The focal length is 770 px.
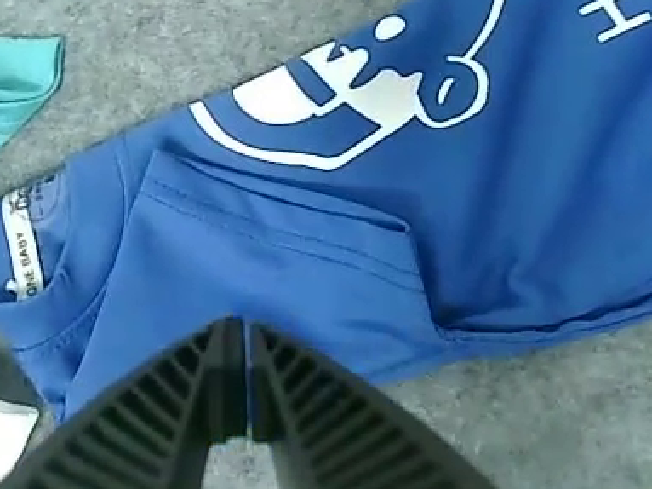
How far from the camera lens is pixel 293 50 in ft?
0.982

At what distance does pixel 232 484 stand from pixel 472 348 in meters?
0.103

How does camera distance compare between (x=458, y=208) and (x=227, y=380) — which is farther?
(x=458, y=208)

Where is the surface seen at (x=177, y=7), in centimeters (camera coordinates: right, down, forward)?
(-6.0, -9.5, 30.3)

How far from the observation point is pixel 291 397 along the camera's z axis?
11.1 centimetres

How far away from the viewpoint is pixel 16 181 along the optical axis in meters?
0.302

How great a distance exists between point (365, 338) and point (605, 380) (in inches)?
3.53

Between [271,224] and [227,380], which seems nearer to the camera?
[227,380]

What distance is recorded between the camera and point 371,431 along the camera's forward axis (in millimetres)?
103

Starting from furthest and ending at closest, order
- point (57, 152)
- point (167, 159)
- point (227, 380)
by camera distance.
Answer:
point (57, 152) → point (167, 159) → point (227, 380)

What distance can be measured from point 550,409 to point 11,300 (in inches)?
7.86

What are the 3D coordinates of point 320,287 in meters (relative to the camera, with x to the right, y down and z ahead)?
(-0.002, 0.015, 0.272)

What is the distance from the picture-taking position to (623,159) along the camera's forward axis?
27.9 cm

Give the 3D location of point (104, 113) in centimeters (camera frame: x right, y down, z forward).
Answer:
(-8.9, -5.3, 30.2)

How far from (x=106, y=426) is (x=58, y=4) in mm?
251

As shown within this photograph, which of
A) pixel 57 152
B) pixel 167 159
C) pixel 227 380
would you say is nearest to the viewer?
pixel 227 380

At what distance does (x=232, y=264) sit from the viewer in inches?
10.80

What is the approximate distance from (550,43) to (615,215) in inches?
2.62

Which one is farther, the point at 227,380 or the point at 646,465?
the point at 646,465

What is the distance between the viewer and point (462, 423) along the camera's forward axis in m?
0.287

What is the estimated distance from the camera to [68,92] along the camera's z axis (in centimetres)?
30.3

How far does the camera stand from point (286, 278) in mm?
274

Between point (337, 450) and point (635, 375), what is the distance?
0.710 feet
